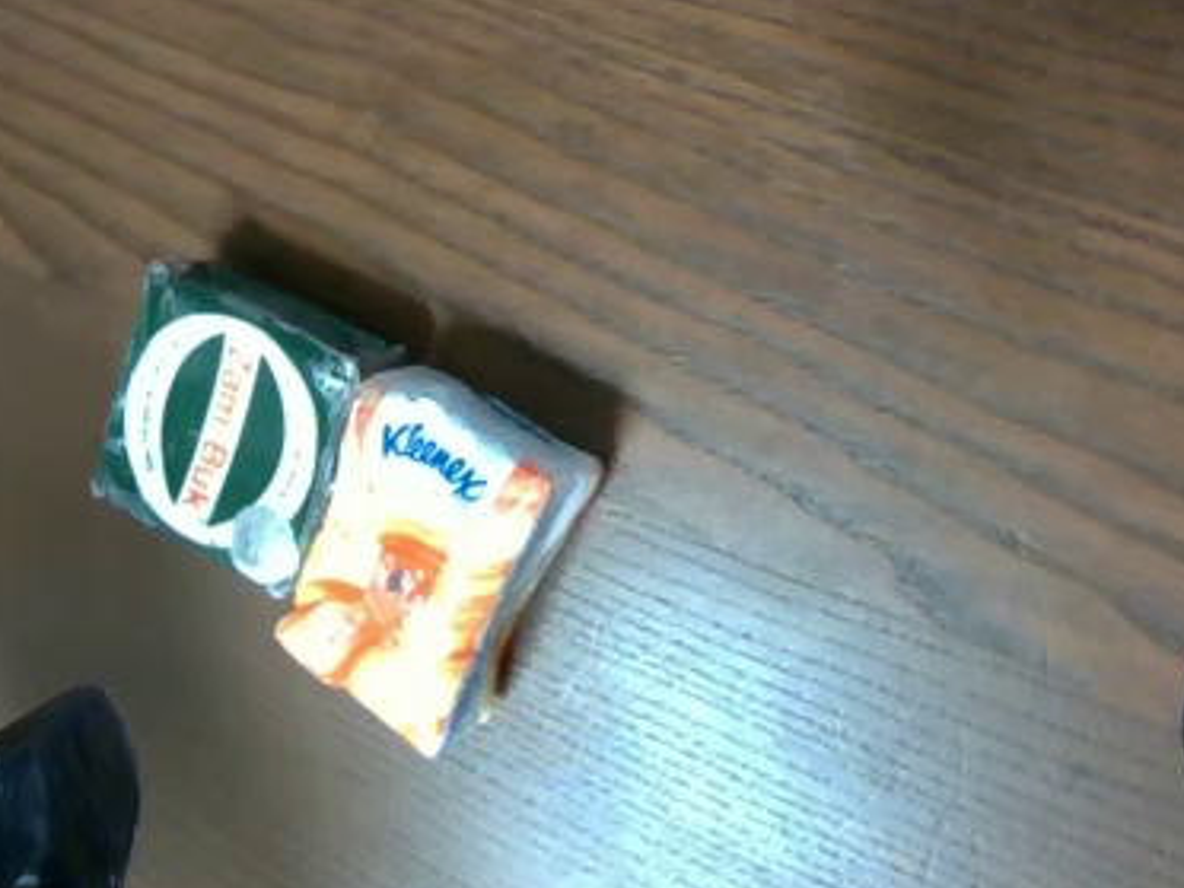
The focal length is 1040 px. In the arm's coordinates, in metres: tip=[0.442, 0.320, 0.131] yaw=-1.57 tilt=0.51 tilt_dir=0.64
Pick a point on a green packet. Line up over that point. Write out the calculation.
Green packet: pixel (246, 364)
Going straight down, the gripper lands at: (831, 522)
Error right in the image ≈ -0.129 m
Error up in the image ≈ 0.032 m
Image right, in the arm's axes = (cos(yaw), sin(yaw)) = (cos(-1.57), sin(-1.57)) = (0.001, -1.000)
Image up, in the arm's axes = (-sin(yaw), cos(yaw)) = (1.000, 0.001)
Move = error right × image right + error up × image up = -0.129 × (0.001, -1.000) + 0.032 × (1.000, 0.001) = (0.032, 0.129) m
New position = tip + move = (0.442, 0.320) + (0.032, 0.129) = (0.474, 0.449) m
Length of the move = √(0.032² + 0.129²) = 0.133 m
Lined up before the move (within 0.02 m)? 0.133 ≥ 0.02, so no
